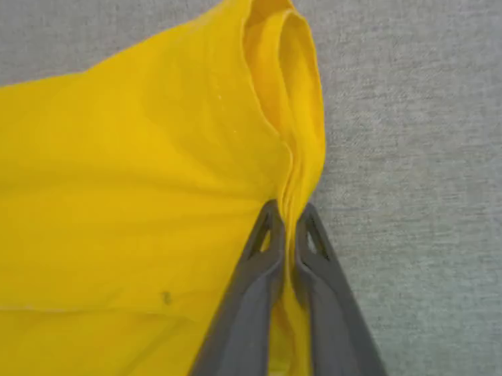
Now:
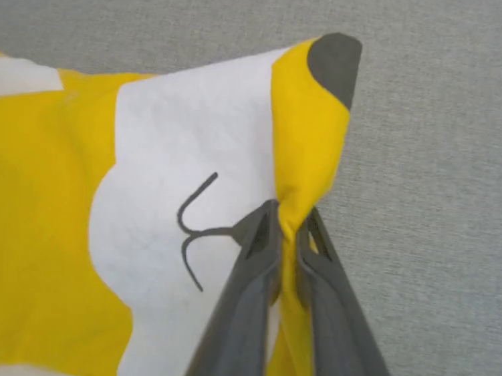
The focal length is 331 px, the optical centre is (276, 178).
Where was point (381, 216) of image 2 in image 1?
[332, 24]
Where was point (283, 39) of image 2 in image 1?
out of view
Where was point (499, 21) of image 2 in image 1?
out of view
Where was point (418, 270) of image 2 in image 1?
[404, 80]
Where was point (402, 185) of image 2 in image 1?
out of view
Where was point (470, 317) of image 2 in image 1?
out of view
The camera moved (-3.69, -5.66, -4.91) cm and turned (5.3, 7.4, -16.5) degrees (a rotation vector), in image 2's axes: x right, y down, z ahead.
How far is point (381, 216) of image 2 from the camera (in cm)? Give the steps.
Same point in image 1: (332, 24)
Lens distortion: small
Corrected for the turn = (332, 24) rotated by (-5.3, -7.4, 16.5) degrees = (323, 77)
Disparity in y = 77 - 216 = -139 px
Pixels from centre = 77 - 178 = -101 px
Depth = (focal length * move down - pixels from centre * move ahead) / disparity = (331 * (-5.66) - (-101) * (-4.91)) / (-139) = (-1873.46 - 495.91) / (-139) = -2369.37 / (-139) = 17.0 cm
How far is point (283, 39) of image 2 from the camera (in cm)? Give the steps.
Same point in image 1: out of view, so can't triangulate
Depth by eye ~ 19.9 cm
